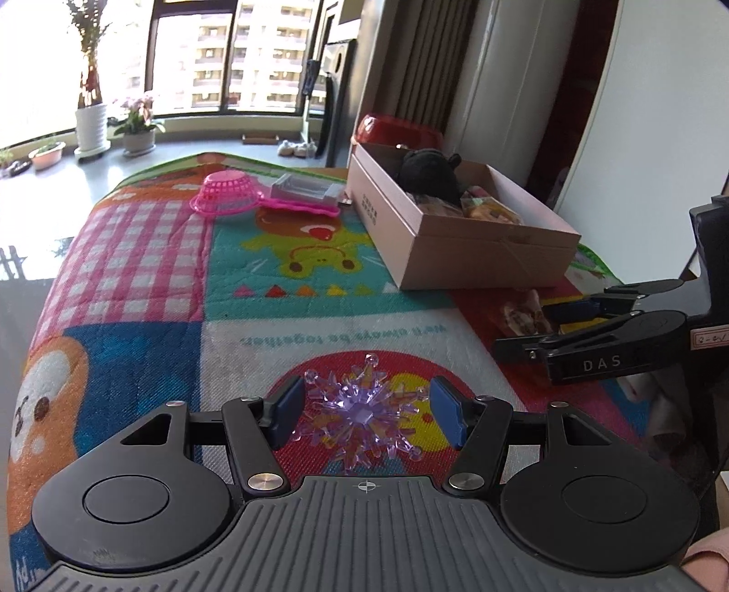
**Question:** How long would a straight line from pixel (285, 355) to pixel (377, 154) be? I need it in inches. Number only.
**Answer:** 11.2

**Question:** Less than 30 inches between the lens and pixel (346, 126)?
**Answer:** no

**Question:** When you look at this picture and think about how far things are from the camera, which would you say is nearer, pixel (377, 154) or pixel (265, 253)?
**Answer:** pixel (265, 253)

**Question:** depth of pixel (285, 355)
I need it in inches. Number only.
**Answer:** 7.7

**Question:** Please report the distance between the lens and pixel (320, 458). I need it in inches. Number only.
**Answer:** 5.8

**Question:** How far does pixel (344, 377) lie from the point of view of this shot? I need it in inches. Number only.
**Answer:** 7.6

